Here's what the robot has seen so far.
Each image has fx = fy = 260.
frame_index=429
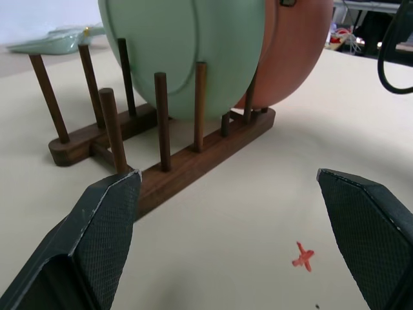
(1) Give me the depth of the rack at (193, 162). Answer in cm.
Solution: 21.2 cm
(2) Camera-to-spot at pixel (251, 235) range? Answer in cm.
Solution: 17.1 cm
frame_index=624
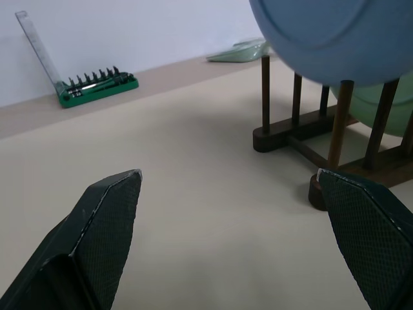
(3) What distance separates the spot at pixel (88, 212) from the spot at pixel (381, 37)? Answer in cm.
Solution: 15.4 cm
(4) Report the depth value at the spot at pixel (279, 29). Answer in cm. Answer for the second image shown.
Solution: 18.6 cm
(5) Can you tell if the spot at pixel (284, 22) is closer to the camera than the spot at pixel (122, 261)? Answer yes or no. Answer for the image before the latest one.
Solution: no
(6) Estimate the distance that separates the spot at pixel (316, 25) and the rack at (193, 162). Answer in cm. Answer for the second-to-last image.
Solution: 15.3 cm
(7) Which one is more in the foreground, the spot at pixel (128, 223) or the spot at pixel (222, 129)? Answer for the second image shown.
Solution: the spot at pixel (128, 223)
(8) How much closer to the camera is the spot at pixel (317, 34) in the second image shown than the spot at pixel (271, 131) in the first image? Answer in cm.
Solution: 13.0 cm
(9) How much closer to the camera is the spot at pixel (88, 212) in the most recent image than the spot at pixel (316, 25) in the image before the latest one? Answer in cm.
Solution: 14.4 cm
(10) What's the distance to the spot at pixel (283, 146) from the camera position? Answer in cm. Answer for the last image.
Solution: 26.3 cm
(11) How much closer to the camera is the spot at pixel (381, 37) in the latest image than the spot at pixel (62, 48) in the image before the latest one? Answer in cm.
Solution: 36.4 cm
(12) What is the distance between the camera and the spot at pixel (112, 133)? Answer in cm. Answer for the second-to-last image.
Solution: 14.9 cm
